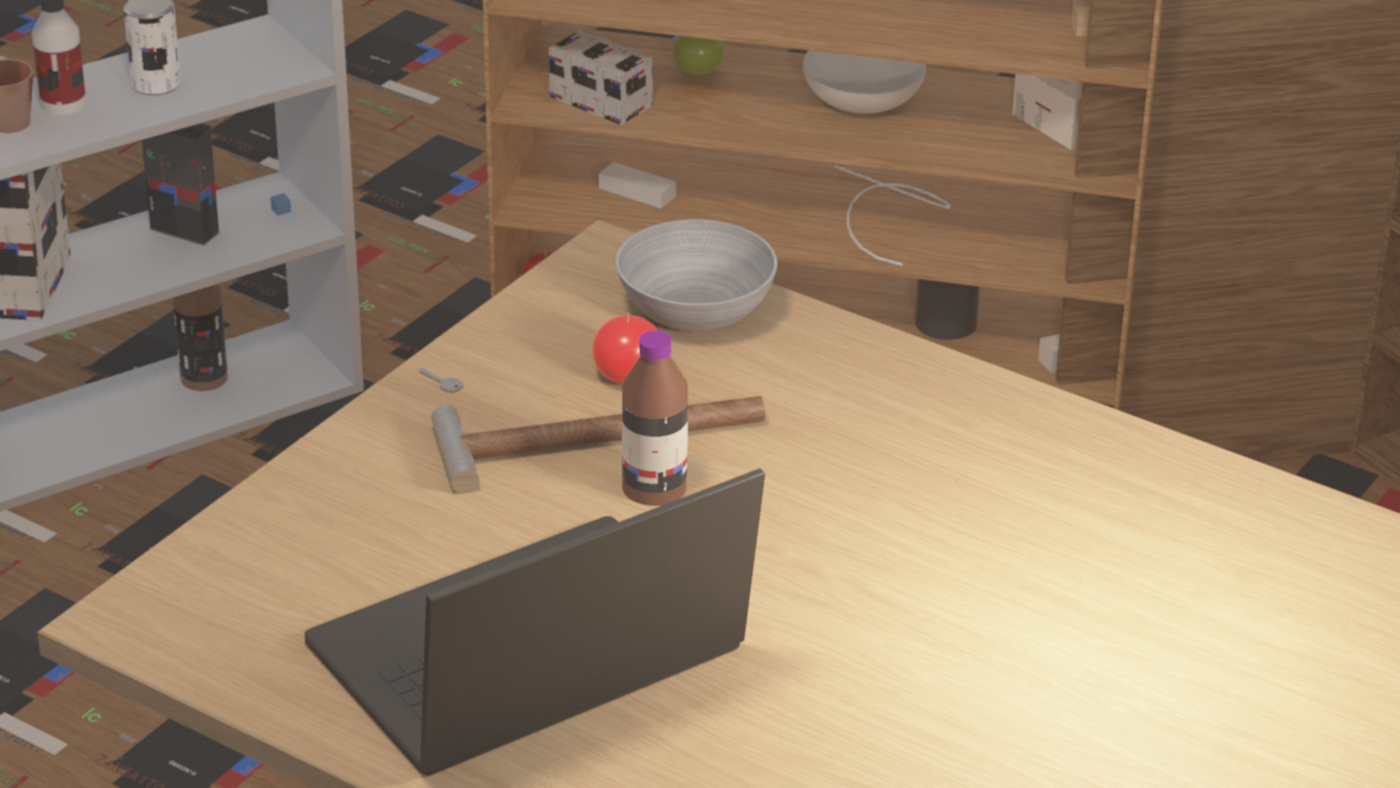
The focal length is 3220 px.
[request] So how far away from us is the laptop located at (551, 626) in this picture? Tell me briefly.
[reply] Roughly 2.65 m.
[request] How far apart are the bottle located at (654, 424) and the laptop located at (551, 626) in real space, point to point? Tell me briefly.
[reply] ~0.35 m
[request] If you stretched a string from the spot at (510, 666) straight to the bowl located at (696, 273), how long would it be? Tell me briefly.
[reply] Somewhere around 0.76 m.
